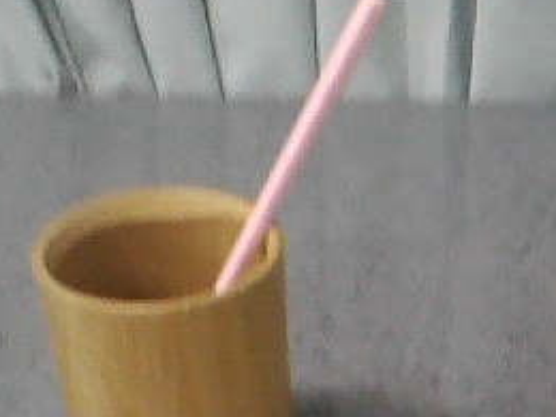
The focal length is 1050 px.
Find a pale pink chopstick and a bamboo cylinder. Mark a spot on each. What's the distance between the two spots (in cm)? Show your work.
Pale pink chopstick: pixel (300, 135), depth ~ 34.3 cm
Bamboo cylinder: pixel (167, 381), depth ~ 33.8 cm
Offset across the image ~ 9.0 cm
Depth offset = 34.3 - 33.8 = 0.5 cm
Total distance = sqrt(offset across the image**2 + depth offset**2) = sqrt(9.0**2 + 0.5**2) = 9.0 cm
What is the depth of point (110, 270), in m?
0.38
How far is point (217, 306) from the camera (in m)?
0.33
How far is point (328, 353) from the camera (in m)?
0.52
